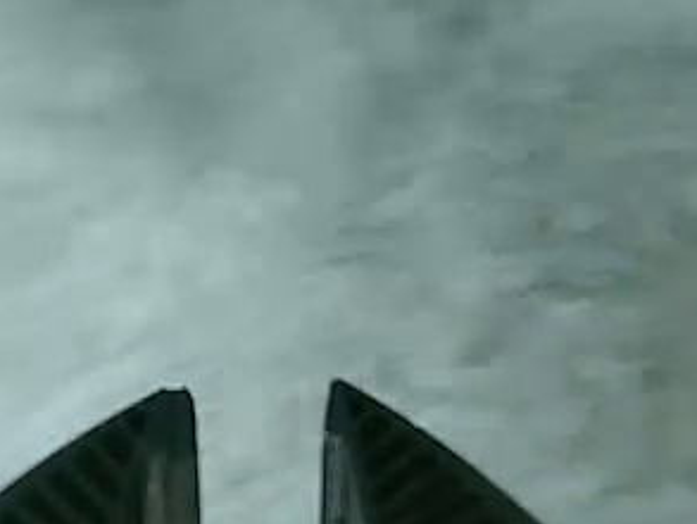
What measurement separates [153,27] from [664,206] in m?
0.076

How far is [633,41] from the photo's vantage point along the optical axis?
0.136 meters

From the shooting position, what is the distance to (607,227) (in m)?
0.155

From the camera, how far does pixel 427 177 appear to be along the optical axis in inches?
5.67

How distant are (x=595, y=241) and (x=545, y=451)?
0.145 feet

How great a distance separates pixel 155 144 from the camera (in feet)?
0.437

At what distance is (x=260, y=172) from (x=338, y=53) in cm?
1.9

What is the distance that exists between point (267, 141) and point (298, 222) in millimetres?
14

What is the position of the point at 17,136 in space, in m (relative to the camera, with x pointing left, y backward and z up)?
(0.041, -0.129, 0.015)

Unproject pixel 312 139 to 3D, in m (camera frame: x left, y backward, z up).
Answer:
(0.005, -0.137, 0.016)

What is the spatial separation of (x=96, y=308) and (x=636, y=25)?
0.080 metres

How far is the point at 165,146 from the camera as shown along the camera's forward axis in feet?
0.439

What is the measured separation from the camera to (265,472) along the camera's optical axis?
0.574ft

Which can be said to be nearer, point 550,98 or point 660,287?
point 550,98

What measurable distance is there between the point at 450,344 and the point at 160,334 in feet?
0.144

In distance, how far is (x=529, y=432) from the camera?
180mm

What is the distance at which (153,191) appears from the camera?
0.137m

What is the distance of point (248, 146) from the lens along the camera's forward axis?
0.136 m

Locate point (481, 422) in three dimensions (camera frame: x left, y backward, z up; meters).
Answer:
(-0.021, -0.176, -0.026)
